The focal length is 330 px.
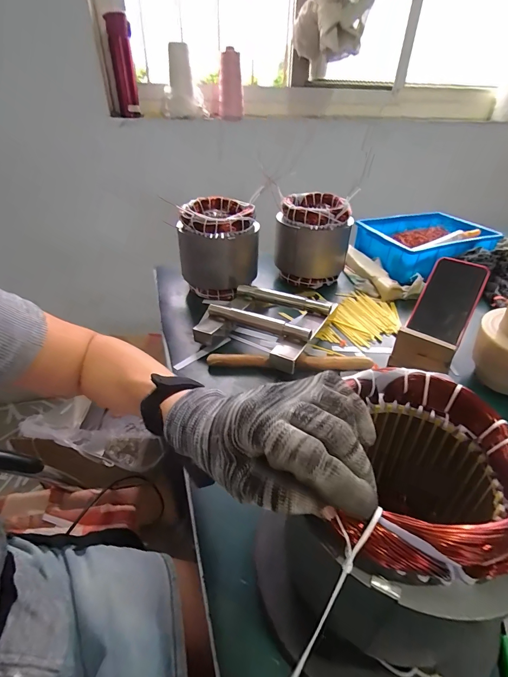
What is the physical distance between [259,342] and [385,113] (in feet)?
3.56

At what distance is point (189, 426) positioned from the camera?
9.48 inches

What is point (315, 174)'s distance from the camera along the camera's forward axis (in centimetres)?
123.5

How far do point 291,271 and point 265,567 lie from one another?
0.54m

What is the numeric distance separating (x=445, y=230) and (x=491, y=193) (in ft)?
3.64

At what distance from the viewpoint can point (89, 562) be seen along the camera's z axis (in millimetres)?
442

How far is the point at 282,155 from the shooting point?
1.22 metres

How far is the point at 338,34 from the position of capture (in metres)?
0.86

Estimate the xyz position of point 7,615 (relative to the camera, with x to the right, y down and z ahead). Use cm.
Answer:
(-22.9, 25.7, 30.9)

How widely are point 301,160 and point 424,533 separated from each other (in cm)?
128.1

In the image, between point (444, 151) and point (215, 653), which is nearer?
point (215, 653)

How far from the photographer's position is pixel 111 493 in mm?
594

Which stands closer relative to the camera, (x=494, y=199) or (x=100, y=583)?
(x=100, y=583)

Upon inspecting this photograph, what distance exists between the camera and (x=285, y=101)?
1070mm

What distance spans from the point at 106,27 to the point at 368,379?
1089 mm

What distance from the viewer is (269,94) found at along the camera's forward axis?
3.428 feet

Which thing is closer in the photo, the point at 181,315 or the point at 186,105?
the point at 181,315

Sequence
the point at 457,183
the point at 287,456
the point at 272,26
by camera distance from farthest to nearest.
the point at 457,183, the point at 272,26, the point at 287,456

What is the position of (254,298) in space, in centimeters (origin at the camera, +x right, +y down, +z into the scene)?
(0.0, -7.4, 61.1)

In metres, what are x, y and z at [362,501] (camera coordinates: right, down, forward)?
(0.055, 0.082, 0.168)

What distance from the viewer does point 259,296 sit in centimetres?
60.3

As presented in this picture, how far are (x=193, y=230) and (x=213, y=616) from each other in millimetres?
533

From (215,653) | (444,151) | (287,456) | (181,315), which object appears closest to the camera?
(287,456)
